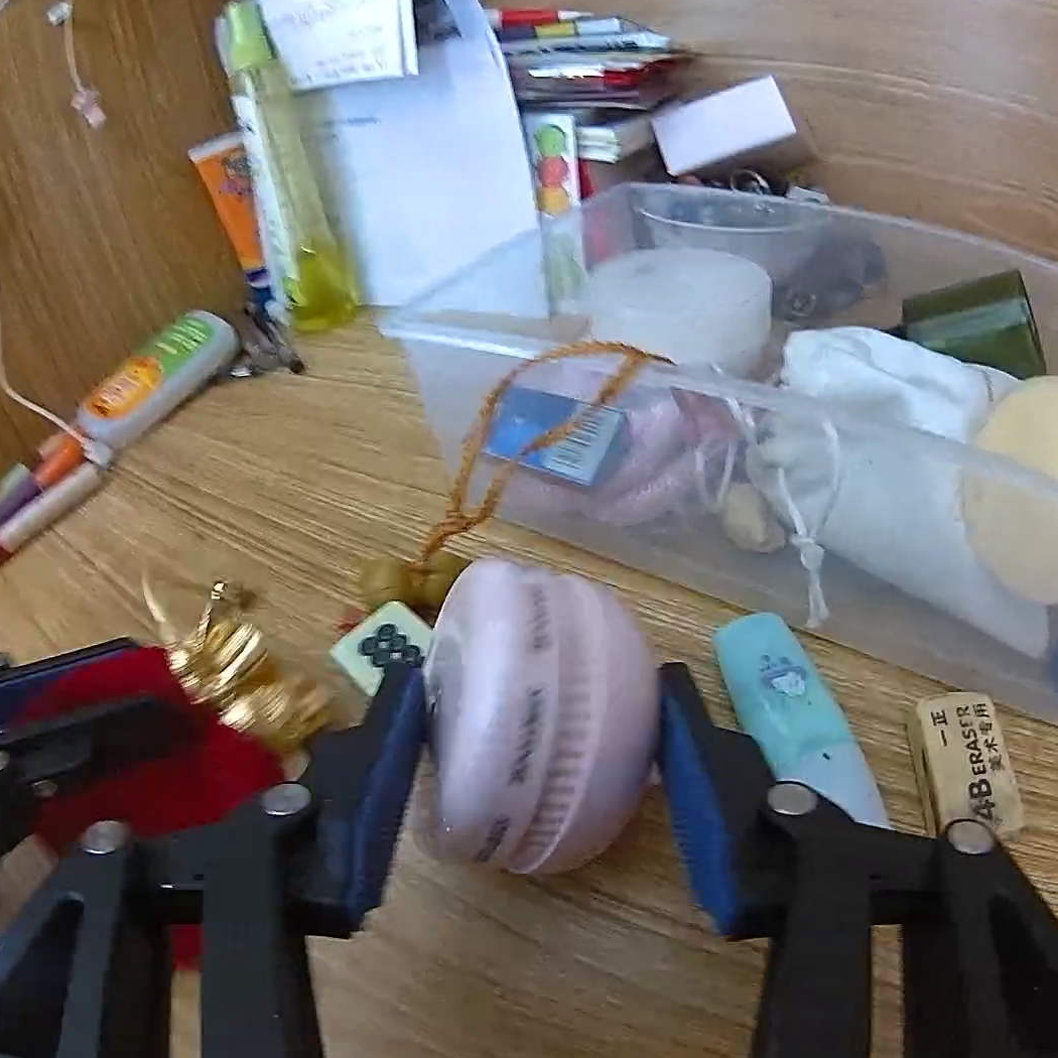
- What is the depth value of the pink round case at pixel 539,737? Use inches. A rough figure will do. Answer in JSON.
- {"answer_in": 4}
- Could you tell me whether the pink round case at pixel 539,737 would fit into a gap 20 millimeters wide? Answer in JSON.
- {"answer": false}
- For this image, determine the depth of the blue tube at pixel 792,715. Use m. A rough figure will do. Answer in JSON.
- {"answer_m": 0.13}
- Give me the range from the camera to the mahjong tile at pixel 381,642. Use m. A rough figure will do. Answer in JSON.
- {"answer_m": 0.16}
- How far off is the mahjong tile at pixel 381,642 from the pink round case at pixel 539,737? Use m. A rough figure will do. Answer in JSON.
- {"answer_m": 0.08}
